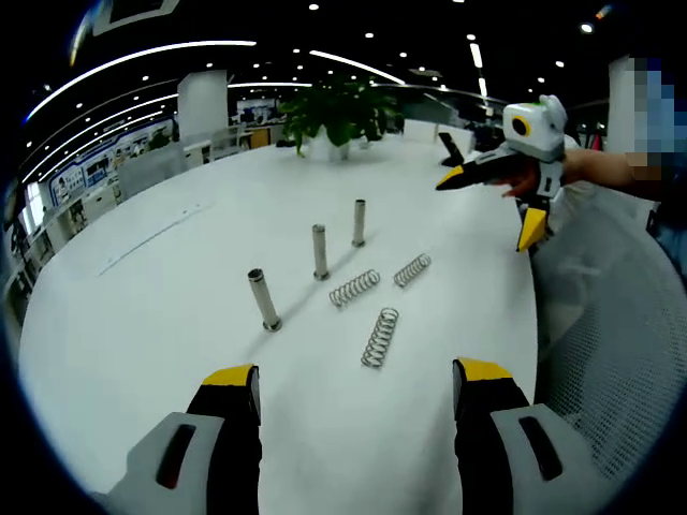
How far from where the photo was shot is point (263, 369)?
149 mm

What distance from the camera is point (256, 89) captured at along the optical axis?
4.250m

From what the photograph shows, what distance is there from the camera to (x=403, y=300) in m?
0.212

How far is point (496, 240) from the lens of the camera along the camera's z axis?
31.3cm

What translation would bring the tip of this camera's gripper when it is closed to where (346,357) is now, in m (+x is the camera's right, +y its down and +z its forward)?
(-0.009, 0.015, 0.047)

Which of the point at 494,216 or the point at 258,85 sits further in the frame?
the point at 258,85

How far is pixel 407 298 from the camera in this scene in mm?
214

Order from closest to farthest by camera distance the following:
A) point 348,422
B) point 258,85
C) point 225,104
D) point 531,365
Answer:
point 348,422, point 531,365, point 225,104, point 258,85

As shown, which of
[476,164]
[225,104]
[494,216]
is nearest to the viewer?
[476,164]

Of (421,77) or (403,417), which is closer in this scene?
(403,417)

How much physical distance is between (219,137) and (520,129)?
3.126 m

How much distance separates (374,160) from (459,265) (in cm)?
57.4

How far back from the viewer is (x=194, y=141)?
9.719ft

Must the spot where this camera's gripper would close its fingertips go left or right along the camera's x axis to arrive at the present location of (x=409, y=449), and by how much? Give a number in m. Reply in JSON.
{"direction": "right", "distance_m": 0.032}

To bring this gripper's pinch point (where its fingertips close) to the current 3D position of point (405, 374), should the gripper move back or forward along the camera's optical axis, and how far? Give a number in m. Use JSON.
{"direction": "forward", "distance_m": 0.035}

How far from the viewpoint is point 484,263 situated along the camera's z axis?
26.4 cm

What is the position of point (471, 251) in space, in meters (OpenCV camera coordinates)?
(0.164, -0.014, 0.286)

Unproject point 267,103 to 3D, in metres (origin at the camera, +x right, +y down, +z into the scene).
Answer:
(-2.246, -4.160, 4.656)

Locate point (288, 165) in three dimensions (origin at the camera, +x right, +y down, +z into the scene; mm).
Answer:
(-203, -299, 650)

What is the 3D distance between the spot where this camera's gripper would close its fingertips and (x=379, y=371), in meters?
0.046

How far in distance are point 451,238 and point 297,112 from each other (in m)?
0.606

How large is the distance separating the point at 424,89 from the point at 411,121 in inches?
193.31

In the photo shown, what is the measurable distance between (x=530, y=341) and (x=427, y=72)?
6486mm

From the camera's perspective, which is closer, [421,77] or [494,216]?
[494,216]

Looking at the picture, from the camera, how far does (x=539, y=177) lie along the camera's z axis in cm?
21.1

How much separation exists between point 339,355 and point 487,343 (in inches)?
5.09

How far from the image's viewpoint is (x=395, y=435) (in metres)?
0.113
